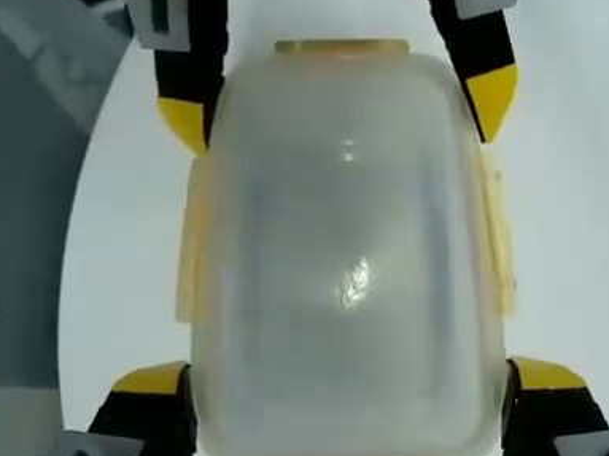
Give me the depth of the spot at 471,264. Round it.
Around 12 cm.
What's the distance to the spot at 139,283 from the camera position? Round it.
Around 19 cm.
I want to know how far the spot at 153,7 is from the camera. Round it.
Around 9 cm.
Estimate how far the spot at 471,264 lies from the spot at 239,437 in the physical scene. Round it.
Around 12 cm.
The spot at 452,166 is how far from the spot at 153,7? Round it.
Around 13 cm.
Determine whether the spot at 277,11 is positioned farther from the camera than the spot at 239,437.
Yes.
